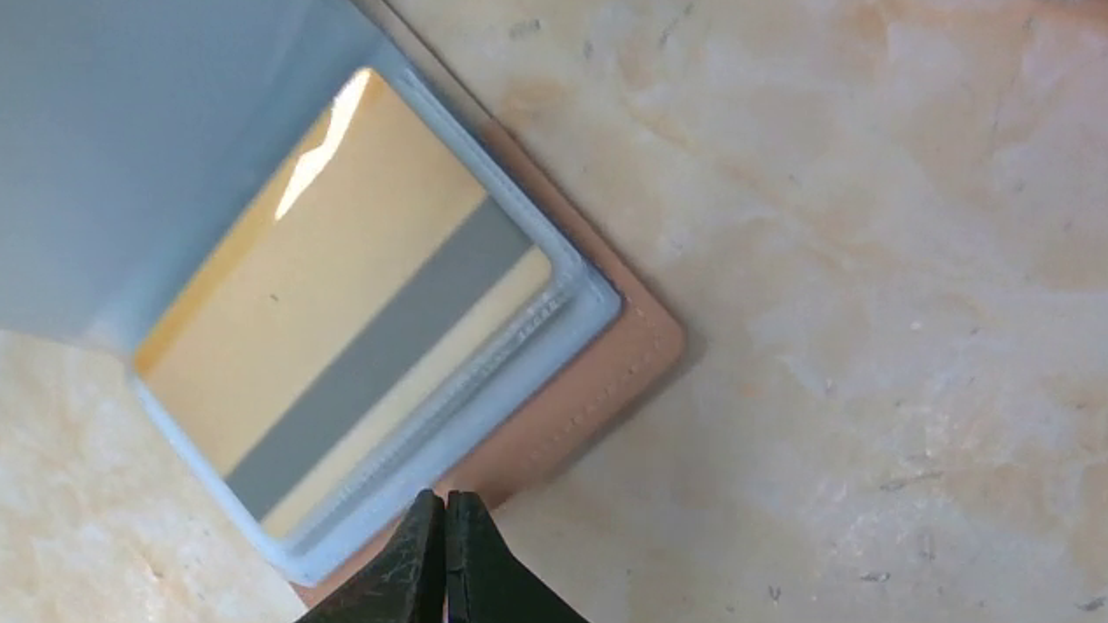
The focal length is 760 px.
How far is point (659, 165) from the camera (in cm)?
14.0
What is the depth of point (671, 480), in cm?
14.8
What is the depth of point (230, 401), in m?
0.169
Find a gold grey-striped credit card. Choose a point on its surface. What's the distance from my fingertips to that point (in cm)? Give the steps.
Where the fingertips would meet: pixel (451, 507), depth ≈ 14.9 cm
Gold grey-striped credit card: pixel (370, 270), depth ≈ 15.3 cm
Ahead = object depth − fingertip depth = 15.3 − 14.9 = 0.4 cm
Right of the fingertips ≈ -1.7 cm
Down from the fingertips ≈ -4.7 cm
Total distance = √(ahead² + right² + down²) = √(0.4² + (-1.7)² + (-4.7)²) = 5.0 cm
